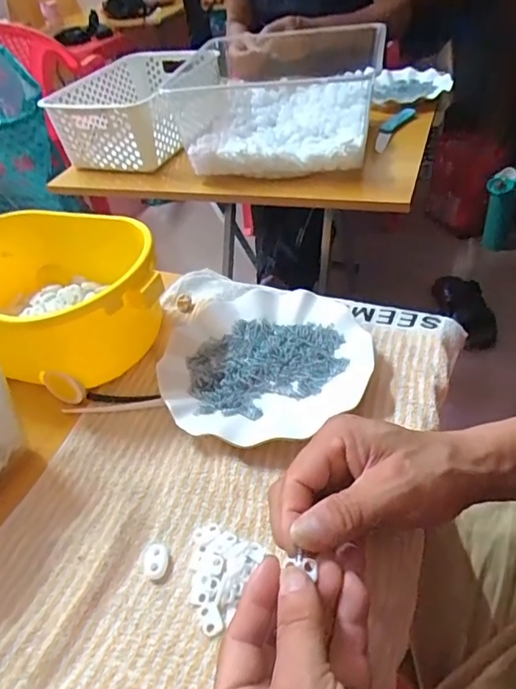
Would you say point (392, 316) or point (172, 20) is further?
point (172, 20)

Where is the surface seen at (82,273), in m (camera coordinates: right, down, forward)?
(-0.194, -0.078, 0.568)

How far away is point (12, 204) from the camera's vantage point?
1.366 m

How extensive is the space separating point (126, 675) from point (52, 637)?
5.6cm

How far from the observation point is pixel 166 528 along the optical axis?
1.198ft

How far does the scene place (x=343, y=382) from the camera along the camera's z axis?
434mm

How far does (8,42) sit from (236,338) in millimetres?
1379

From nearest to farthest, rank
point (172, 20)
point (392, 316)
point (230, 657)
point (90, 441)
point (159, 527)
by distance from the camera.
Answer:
point (230, 657) < point (159, 527) < point (90, 441) < point (392, 316) < point (172, 20)

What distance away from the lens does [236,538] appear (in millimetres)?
349

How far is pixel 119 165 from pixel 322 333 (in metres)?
0.570

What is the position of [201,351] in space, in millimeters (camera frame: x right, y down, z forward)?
(-53, 6, 482)

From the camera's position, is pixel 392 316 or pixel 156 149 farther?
pixel 156 149

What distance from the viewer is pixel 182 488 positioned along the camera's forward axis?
1.271 ft

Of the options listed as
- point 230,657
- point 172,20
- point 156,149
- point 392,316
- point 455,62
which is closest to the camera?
point 230,657

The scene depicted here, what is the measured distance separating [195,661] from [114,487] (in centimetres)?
13.9

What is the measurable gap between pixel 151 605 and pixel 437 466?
0.199m

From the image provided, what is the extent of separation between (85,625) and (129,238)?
0.338 metres

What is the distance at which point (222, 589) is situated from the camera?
1.063ft

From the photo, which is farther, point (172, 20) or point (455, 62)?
point (172, 20)

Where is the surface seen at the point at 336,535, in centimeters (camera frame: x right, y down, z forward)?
(4.1, 10.0, 27.0)

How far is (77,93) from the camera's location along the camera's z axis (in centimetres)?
88.0

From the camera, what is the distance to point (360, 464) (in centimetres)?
29.4

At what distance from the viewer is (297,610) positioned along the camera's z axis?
0.242 m
